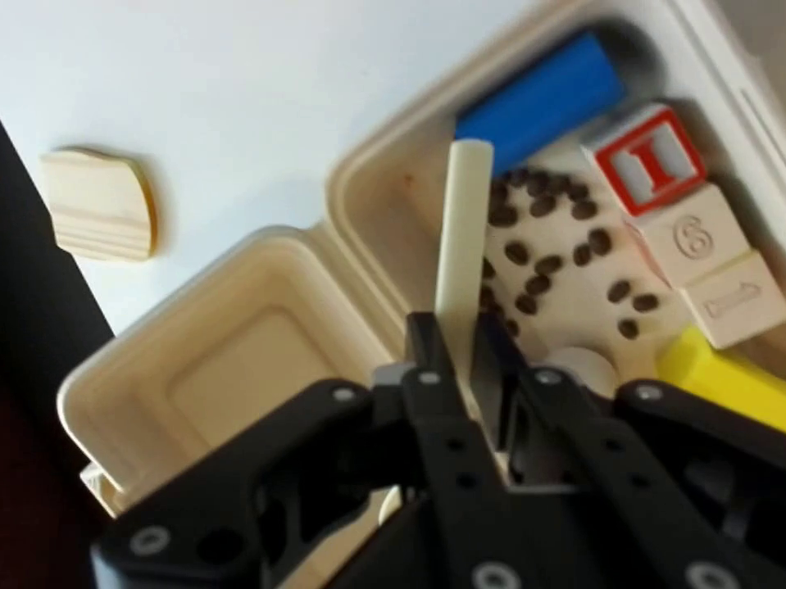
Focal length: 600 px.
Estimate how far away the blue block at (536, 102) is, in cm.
22.9
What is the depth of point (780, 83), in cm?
22.7
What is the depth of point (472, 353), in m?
0.164
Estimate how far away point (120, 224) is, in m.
0.335
